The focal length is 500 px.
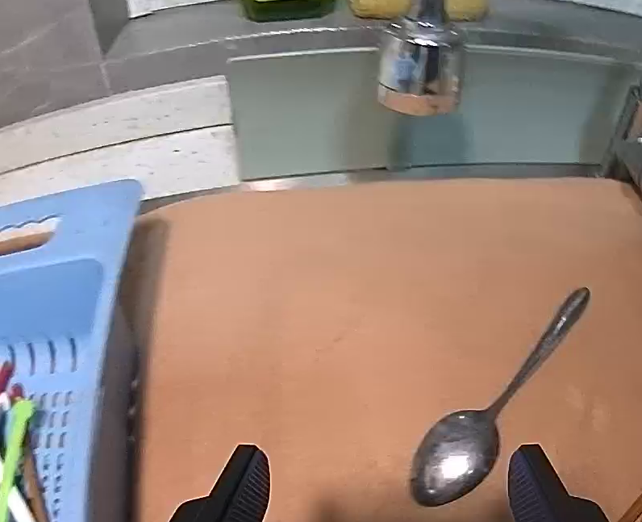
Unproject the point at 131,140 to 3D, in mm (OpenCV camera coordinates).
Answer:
(-190, -123, 462)

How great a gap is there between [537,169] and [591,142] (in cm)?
6.0

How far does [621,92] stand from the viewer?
1.162 ft

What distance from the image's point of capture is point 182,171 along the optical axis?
0.420m

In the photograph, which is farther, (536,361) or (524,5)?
(524,5)

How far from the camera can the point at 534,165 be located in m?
0.405

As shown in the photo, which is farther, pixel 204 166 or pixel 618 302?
pixel 204 166

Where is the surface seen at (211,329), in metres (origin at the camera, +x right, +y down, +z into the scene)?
(-0.063, 0.038, 0.277)

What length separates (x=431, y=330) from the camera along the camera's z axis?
10.38 inches

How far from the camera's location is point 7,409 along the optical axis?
0.868ft

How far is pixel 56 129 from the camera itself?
1.423 ft

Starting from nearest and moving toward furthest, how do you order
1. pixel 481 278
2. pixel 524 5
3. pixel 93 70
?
pixel 481 278 < pixel 93 70 < pixel 524 5

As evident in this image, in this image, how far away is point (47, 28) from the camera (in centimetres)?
36.7

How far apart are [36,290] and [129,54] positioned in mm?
260

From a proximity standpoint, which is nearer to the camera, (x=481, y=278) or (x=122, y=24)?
(x=481, y=278)

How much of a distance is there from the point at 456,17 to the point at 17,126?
1.440ft

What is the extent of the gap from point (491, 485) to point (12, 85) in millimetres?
517

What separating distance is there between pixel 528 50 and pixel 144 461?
1.220 ft

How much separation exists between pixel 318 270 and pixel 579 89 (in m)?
0.267

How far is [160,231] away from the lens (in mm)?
340

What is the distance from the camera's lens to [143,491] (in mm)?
218

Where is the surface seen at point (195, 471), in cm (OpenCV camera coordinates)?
(-6.5, 10.1, 22.3)

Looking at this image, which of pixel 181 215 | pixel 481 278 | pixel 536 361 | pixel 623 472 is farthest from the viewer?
pixel 181 215
